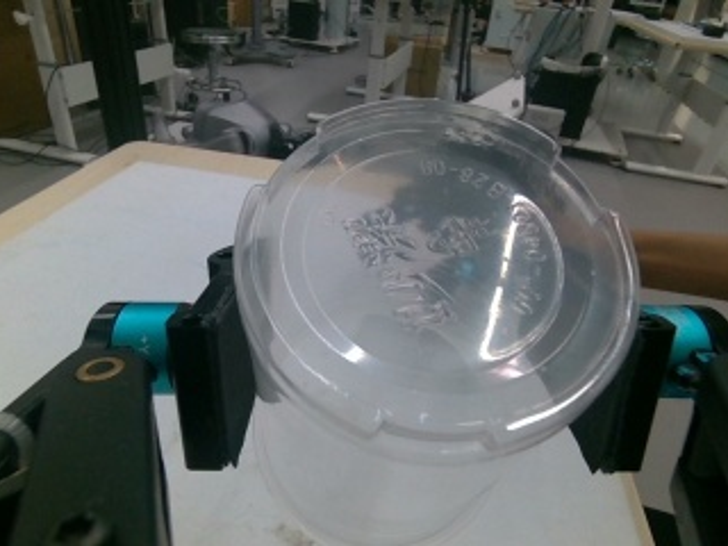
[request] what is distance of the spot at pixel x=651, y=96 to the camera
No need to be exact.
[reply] The depth is 11 ft.
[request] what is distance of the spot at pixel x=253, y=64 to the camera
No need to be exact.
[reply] The depth is 13 ft.
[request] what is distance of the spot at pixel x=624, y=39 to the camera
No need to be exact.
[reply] The depth is 12 ft.
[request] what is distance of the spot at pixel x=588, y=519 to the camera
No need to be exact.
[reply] The depth is 1 ft.
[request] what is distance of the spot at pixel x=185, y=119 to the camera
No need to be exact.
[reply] The depth is 8 ft.
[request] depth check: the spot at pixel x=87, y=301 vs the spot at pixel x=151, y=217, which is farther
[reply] The spot at pixel x=151, y=217, by depth.
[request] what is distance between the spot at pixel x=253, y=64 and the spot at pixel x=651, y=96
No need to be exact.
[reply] I get 10 ft.
